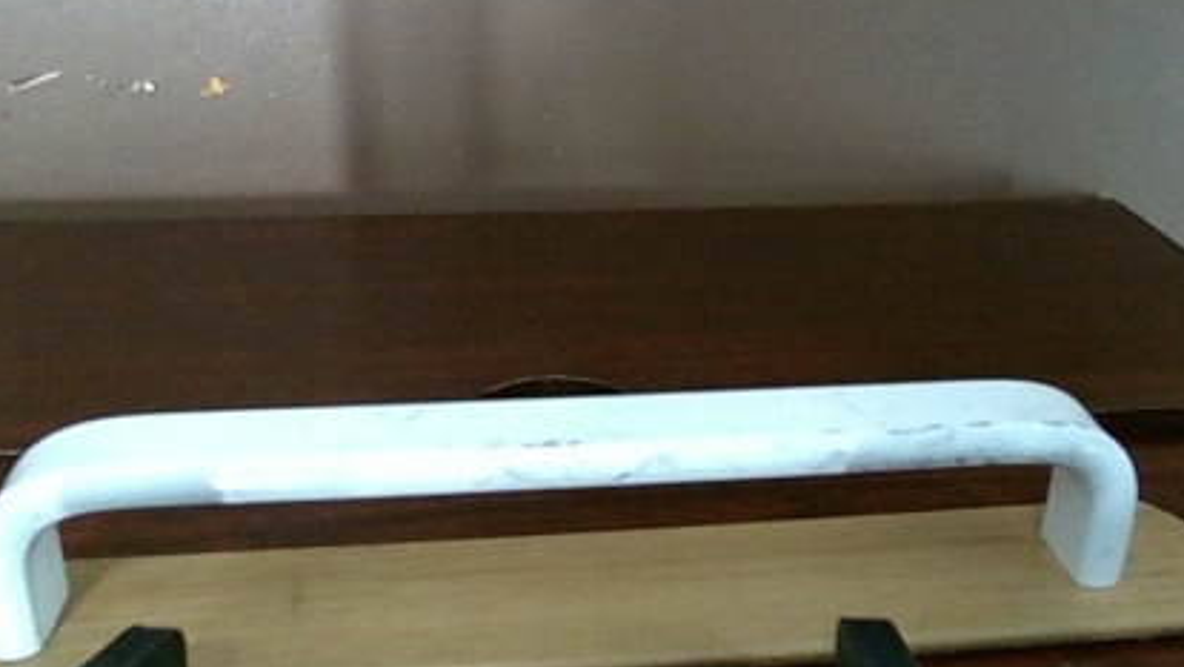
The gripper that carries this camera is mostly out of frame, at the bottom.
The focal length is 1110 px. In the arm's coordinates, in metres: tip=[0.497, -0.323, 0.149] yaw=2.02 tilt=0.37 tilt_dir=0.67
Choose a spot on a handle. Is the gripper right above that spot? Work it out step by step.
Handle: at (790, 430)
Going straight down, the gripper lands at: (505, 646)
Error right in the image: about 0.041 m
Error up in the image: about 0.036 m
Image right, in the arm's axes = (cos(yaw), sin(yaw)) = (cos(2.02), sin(2.02)) = (-0.434, 0.901)
Image up, in the arm's axes = (-sin(yaw), cos(yaw)) = (-0.901, -0.434)
Move = error right * image right + error up * image up = 0.041 * (-0.434, 0.901) + 0.036 * (-0.901, -0.434) = (-0.050, 0.021) m
Target = tip + move = (0.497, -0.323) + (-0.050, 0.021) = (0.447, -0.302) m
Length of the move = sqrt((-0.050)^2 + 0.021^2) = 0.054 m
Lined up (within 0.02 m)? 0.054 >= 0.02, so no
